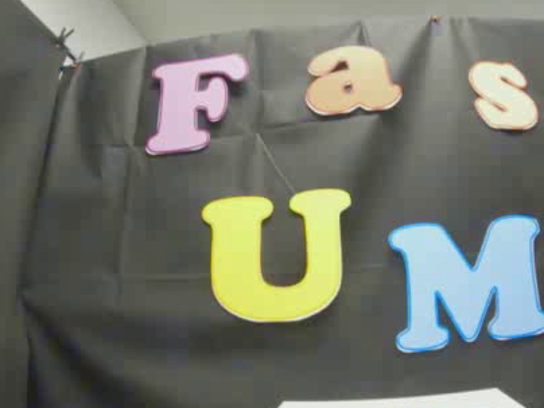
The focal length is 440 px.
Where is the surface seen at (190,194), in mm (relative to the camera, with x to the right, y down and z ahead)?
(-208, -28, 1083)

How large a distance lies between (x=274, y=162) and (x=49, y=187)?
25.22 inches

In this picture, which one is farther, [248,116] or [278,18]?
[278,18]

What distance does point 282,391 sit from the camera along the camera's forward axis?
2.846 ft

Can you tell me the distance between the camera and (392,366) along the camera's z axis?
85.5cm

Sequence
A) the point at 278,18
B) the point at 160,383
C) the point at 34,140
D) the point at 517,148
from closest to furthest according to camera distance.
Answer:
the point at 160,383 < the point at 517,148 < the point at 34,140 < the point at 278,18

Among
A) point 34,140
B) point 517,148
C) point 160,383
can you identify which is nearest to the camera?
point 160,383

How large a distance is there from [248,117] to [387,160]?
0.401 m

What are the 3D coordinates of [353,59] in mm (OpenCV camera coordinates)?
(236, -483, 1187)

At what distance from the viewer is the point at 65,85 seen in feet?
4.144

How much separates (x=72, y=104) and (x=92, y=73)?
0.566 ft

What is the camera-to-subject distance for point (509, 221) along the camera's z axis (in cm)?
93.5

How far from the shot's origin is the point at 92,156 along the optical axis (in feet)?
3.815

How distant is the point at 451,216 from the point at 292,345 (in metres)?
0.505

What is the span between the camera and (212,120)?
1.174 metres

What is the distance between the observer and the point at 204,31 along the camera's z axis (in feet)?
9.438

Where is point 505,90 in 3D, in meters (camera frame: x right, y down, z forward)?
(0.660, -0.375, 1.061)

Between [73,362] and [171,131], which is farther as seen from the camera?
[171,131]

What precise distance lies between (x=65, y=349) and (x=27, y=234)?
0.363 m

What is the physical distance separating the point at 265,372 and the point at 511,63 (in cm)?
119.9

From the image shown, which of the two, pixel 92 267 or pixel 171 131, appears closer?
pixel 92 267

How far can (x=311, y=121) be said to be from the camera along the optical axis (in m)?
1.127

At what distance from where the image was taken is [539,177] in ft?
3.166
